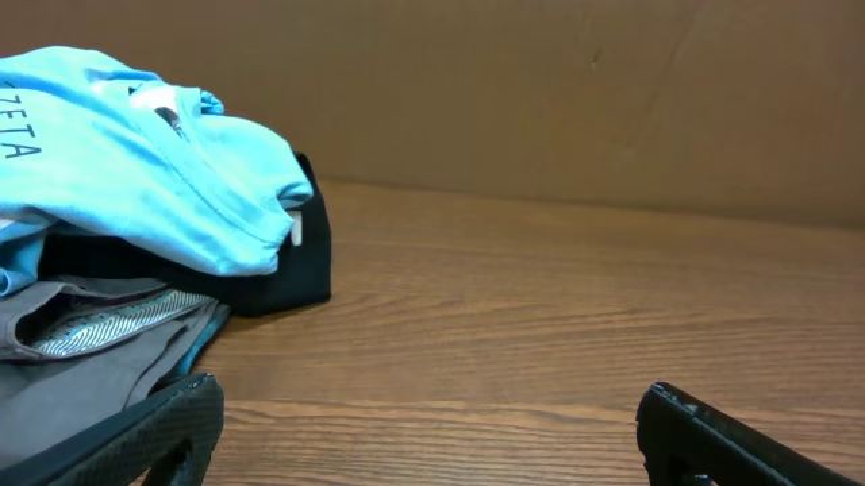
Input: What's the approach-axis offset to the light blue T-shirt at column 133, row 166 from the fingertips?
Output: 0.186 m
Input: In this picture, the light blue T-shirt is left of the gripper or right?
Output: left
Input: Robot, is the dark cloth at column 97, row 257 under 0.14 m from your finger tips?
Output: nope
